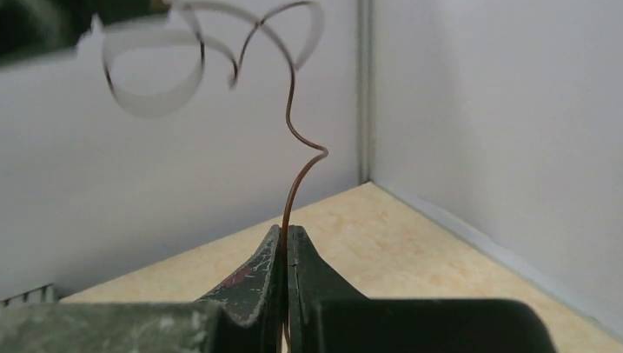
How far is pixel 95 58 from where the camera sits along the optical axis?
23.12 inches

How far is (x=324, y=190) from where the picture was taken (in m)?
0.95

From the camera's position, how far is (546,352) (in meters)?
0.03

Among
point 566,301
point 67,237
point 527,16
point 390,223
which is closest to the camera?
point 527,16

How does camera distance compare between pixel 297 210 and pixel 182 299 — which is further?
pixel 297 210

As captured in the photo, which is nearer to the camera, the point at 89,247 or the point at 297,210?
the point at 89,247

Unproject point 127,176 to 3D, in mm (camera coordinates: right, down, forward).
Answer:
(-342, -1, 684)

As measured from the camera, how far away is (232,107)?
739 mm

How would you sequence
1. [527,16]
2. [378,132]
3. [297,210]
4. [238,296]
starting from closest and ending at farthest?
[238,296] → [527,16] → [297,210] → [378,132]

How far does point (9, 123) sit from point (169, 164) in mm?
255

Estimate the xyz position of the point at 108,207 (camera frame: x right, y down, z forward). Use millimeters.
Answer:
(-380, 58, 686)

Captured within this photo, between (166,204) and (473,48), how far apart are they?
2.069ft

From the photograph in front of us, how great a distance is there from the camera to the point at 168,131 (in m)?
0.69

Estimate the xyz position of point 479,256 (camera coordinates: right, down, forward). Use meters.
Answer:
(0.305, 0.146, 0.689)

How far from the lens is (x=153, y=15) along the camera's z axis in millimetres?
173

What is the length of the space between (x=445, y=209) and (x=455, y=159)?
0.398 feet

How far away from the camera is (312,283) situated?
0.09 metres

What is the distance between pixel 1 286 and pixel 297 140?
0.63 m

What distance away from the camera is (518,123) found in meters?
0.60

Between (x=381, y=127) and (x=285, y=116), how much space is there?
0.24 meters

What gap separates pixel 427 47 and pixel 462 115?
0.466ft

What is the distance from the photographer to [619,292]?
1.788 feet

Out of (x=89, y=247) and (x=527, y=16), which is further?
(x=89, y=247)
